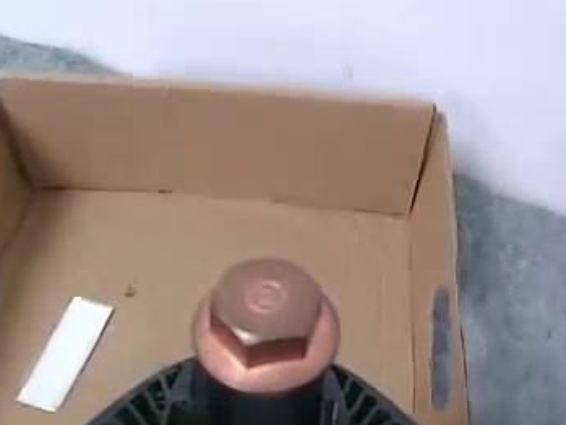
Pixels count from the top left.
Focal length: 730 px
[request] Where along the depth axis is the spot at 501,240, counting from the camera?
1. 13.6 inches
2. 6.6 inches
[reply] 1
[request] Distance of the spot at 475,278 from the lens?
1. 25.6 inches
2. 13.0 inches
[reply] 2
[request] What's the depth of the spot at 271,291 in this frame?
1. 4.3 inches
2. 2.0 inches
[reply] 1
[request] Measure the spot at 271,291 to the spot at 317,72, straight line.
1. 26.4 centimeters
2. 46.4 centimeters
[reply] 1
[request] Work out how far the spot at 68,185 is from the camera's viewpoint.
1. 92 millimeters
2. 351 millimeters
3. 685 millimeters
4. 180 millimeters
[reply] 2
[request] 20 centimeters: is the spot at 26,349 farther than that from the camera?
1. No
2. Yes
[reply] 2
